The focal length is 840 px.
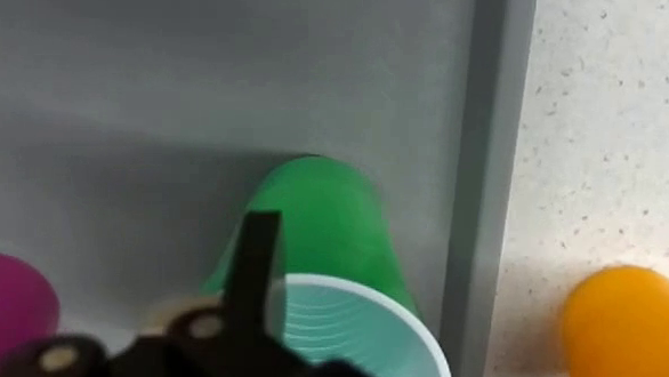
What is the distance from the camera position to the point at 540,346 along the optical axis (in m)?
0.39

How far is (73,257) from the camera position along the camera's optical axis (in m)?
0.38

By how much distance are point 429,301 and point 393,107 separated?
0.309 feet

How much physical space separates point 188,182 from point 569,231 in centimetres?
16.5

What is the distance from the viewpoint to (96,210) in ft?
1.20

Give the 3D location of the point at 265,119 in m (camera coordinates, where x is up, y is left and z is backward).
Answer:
(0.028, 0.028, -0.343)

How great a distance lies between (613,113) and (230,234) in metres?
0.17

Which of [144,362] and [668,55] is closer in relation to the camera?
[144,362]

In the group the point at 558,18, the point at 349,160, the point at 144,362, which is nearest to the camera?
the point at 144,362

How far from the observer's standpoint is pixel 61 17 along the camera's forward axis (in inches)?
12.91

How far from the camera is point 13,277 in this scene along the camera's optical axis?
1.209ft

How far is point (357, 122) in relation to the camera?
0.34 meters

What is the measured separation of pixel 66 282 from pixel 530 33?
9.03 inches

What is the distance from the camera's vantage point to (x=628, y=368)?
0.30 meters

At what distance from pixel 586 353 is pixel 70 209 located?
22.4 cm

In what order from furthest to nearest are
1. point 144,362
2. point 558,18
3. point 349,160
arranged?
point 349,160 → point 558,18 → point 144,362

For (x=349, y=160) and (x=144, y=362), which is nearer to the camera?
(x=144, y=362)

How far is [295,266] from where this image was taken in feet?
0.83

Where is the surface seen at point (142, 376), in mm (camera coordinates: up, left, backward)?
(-25, 26, -115)

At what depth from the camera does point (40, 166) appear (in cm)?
35.6

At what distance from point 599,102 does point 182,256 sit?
0.19m

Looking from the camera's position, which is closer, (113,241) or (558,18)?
(558,18)

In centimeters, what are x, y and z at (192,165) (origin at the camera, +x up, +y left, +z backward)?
(1.0, 6.0, -35.3)
